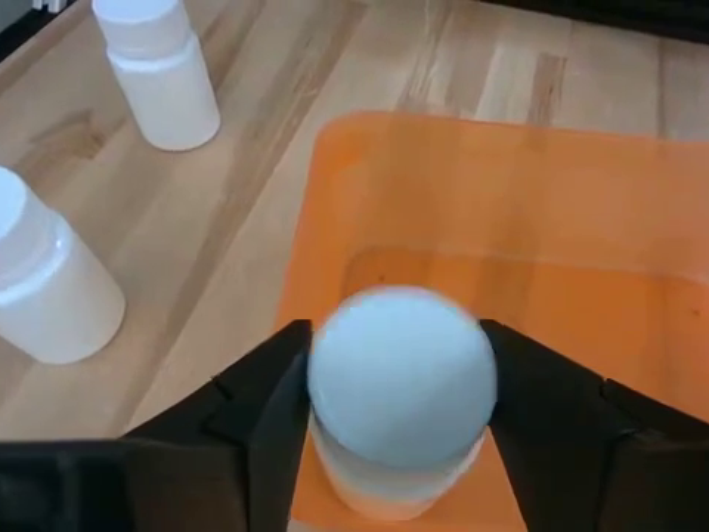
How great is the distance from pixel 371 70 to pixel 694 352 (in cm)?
21.7

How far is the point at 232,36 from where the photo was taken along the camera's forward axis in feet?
0.98

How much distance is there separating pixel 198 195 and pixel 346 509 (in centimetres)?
15.2

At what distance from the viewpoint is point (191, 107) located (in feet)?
0.75

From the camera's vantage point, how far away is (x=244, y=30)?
30.3cm

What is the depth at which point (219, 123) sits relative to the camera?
255 mm

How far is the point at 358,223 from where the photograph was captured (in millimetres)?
207

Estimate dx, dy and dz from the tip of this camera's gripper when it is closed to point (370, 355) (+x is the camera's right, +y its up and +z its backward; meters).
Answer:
(-0.008, -0.003, -0.002)

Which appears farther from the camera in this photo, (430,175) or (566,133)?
(430,175)

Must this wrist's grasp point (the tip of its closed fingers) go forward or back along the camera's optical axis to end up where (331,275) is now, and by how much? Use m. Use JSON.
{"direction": "forward", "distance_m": 0.089}

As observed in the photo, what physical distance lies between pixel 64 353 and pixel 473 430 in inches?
6.03

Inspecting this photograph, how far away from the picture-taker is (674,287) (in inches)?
8.11

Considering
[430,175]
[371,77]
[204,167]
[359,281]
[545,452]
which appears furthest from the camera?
[371,77]

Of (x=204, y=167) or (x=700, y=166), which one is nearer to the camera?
(x=700, y=166)

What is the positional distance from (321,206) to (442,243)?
72 mm

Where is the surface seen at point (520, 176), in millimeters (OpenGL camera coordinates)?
(61, 33, -177)

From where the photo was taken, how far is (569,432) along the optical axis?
0.230 feet

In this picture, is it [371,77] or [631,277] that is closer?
[631,277]

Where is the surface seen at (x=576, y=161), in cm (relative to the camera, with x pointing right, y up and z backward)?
(7.8, 3.6, -16.7)

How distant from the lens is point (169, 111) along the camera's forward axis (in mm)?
224

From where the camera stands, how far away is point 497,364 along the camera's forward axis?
0.09 meters

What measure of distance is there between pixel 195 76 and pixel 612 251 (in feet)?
0.66

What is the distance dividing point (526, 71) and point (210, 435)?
290 millimetres

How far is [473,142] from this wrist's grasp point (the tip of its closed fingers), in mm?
88

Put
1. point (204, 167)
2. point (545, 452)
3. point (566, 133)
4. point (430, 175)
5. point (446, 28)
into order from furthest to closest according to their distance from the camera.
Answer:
point (446, 28), point (204, 167), point (430, 175), point (566, 133), point (545, 452)

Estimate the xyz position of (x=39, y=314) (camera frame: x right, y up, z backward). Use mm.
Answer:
(-102, -16, -155)

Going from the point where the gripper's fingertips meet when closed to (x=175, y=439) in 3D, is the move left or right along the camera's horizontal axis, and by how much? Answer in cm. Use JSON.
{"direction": "left", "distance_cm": 3.3}
